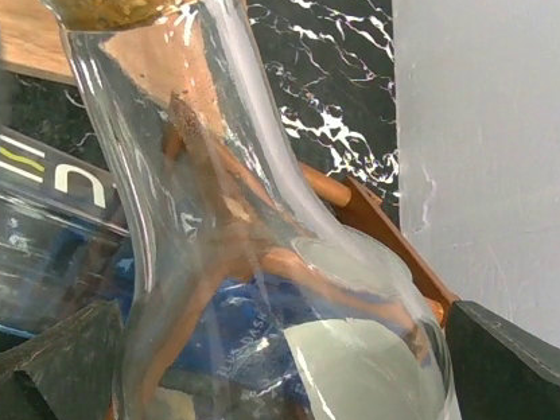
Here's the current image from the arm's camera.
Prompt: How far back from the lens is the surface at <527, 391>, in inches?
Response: 3.9 inches

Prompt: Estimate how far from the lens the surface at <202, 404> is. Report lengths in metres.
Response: 0.114 metres

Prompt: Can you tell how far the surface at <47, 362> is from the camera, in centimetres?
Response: 10.1 centimetres

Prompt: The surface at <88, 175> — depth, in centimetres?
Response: 24.7 centimetres

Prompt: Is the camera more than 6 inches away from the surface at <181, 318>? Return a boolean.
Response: False

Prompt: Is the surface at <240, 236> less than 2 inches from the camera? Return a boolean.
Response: False

